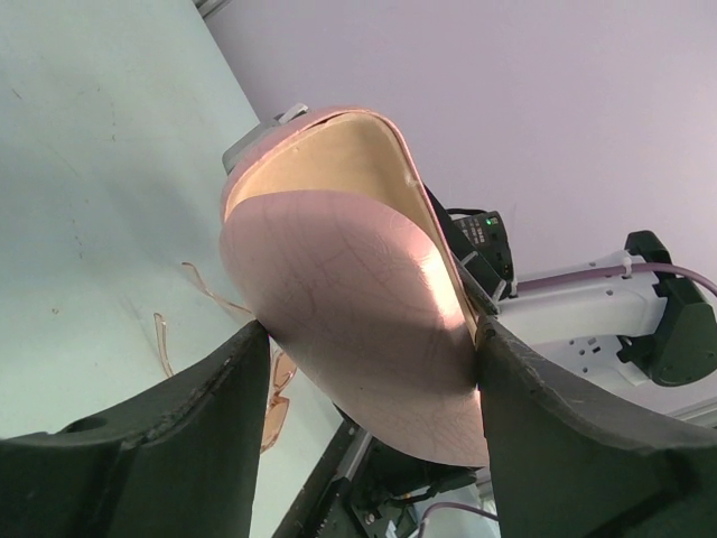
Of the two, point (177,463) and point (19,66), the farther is point (19,66).
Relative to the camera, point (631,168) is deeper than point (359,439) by 11.9 cm.
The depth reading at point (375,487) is 57.8 cm.
